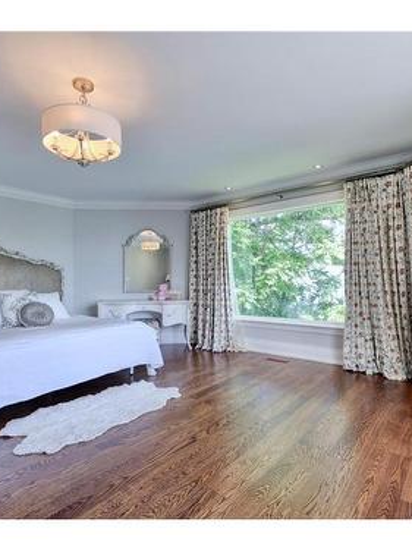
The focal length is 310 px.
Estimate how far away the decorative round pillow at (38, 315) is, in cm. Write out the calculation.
Endpoints: (17, 314), (54, 314)
Actual span ≈ 39.8 cm
Apparent span = 54 − 17 = 37 px
Distance = focal length × actual span / apparent span = 310 × 39.8 / 37 = 333.5 cm
